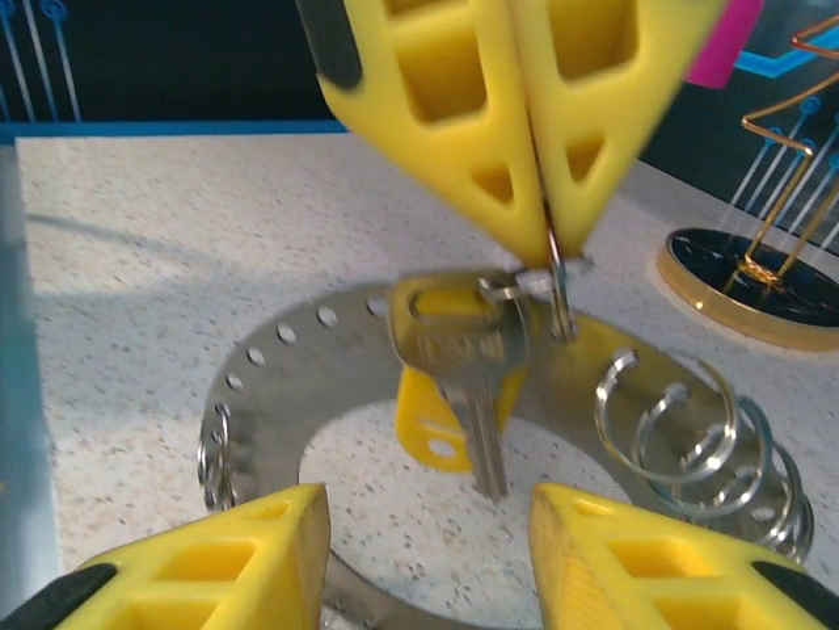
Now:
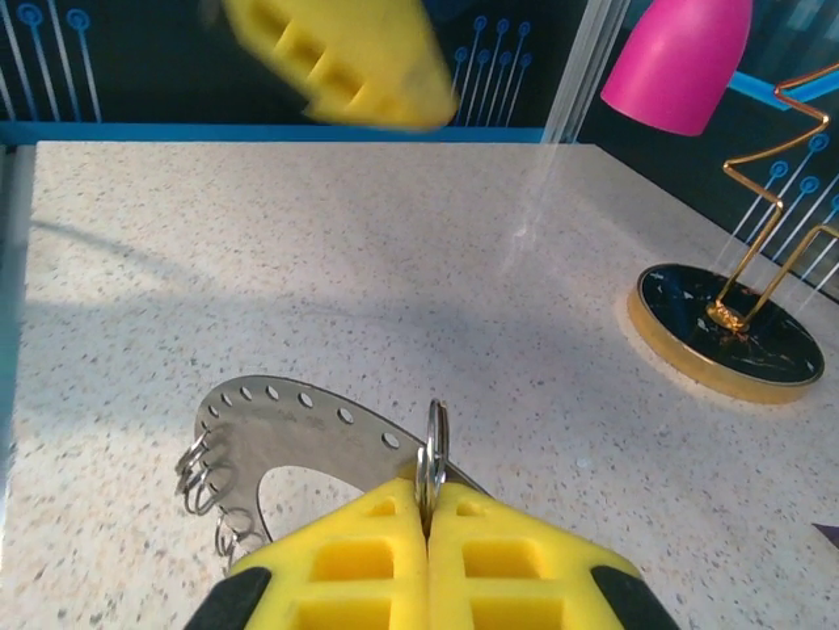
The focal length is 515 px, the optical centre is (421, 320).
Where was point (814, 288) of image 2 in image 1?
[819, 247]
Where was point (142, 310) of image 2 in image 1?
[168, 296]
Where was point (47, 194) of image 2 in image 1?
[38, 189]
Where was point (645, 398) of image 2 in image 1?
[703, 353]
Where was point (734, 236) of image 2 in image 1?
[733, 206]
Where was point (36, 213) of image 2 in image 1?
[29, 206]
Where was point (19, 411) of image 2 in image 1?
[50, 407]
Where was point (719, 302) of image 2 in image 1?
[748, 259]
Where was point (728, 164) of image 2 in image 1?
[746, 119]
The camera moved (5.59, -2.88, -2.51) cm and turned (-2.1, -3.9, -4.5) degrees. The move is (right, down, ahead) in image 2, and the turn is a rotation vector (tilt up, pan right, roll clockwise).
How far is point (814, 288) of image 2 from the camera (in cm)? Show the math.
In image 1: (819, 247)
Lens distortion: small
Corrected for the turn = (819, 247) rotated by (2.1, 3.9, 4.5) degrees = (886, 258)
Parallax in x = 886 - 814 = 72 px
Pixels from centre = 886 - 421 = 465 px
Depth = (focal length * move right - pixels from centre * move ahead) / parallax = (515 * 5.59 - 465 * (-2.51)) / 72 = (2878.85 - (-1167.15)) / 72 = 4046 / 72 = 56.2 cm
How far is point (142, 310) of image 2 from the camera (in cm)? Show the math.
In image 1: (168, 296)
Lens distortion: small
Corrected for the turn = (168, 296) rotated by (2.1, 3.9, 4.5) degrees = (213, 260)
Parallax in x = 213 - 142 = 71 px
Pixels from centre = 213 - 421 = -208 px
Depth = (focal length * move right - pixels from centre * move ahead) / parallax = (515 * 5.59 - (-208) * (-2.51)) / 71 = (2878.85 - 522.08) / 71 = 2356.77 / 71 = 33.2 cm
